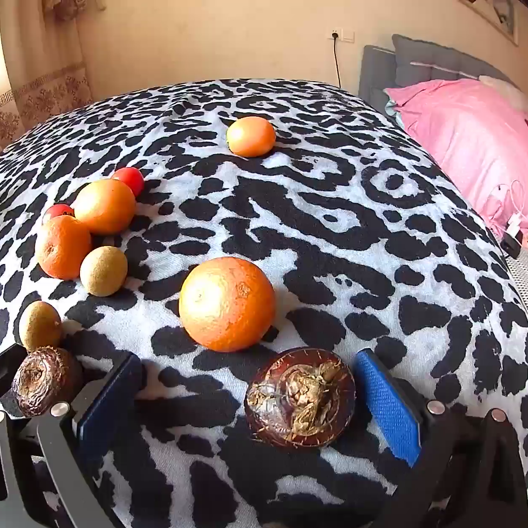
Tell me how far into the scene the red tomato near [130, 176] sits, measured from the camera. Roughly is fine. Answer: 17 centimetres
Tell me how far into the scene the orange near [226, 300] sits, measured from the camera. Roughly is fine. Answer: 9 centimetres
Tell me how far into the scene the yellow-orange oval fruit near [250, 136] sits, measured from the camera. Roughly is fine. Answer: 19 centimetres
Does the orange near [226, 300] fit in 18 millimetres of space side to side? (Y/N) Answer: N
